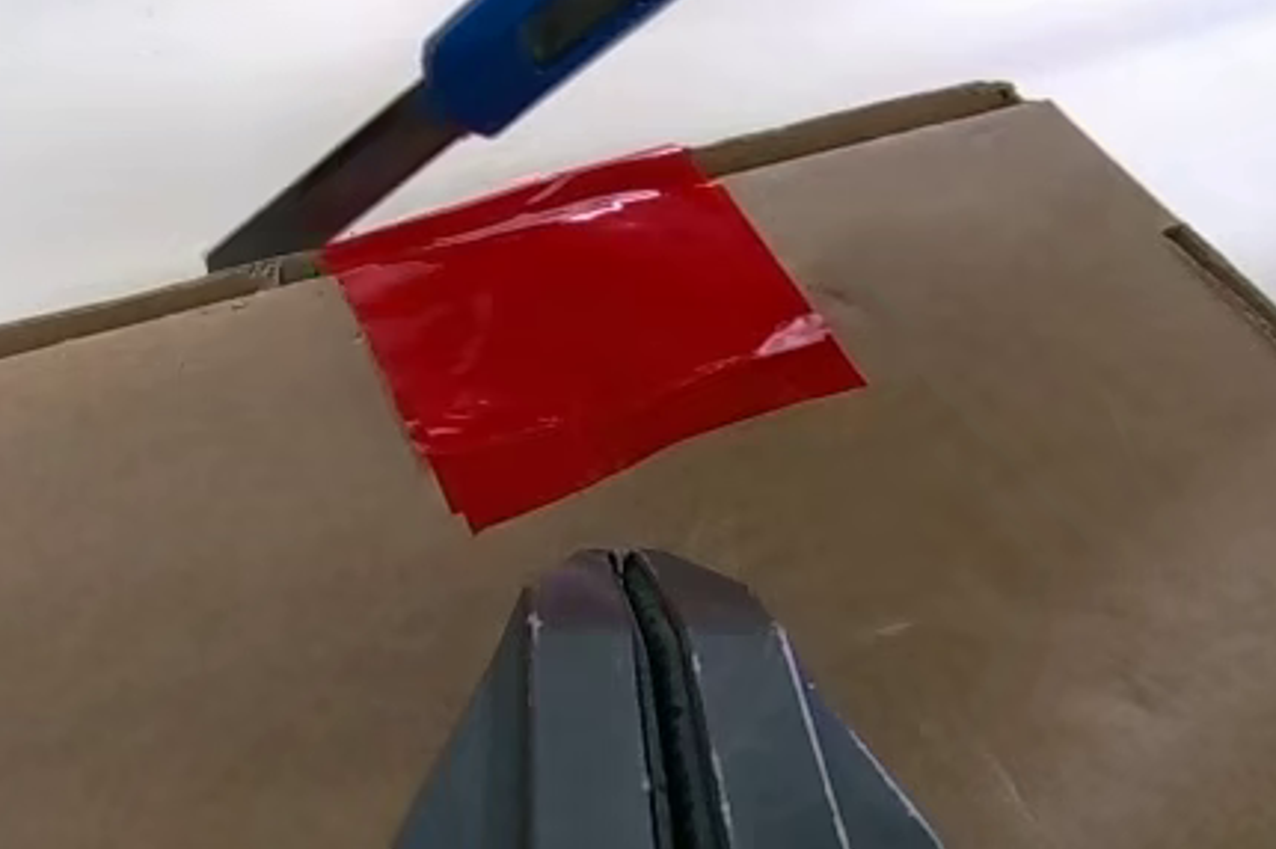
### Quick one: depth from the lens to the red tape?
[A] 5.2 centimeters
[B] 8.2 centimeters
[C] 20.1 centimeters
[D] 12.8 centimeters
D

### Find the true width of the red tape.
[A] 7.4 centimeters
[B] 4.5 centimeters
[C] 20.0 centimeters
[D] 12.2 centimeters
B

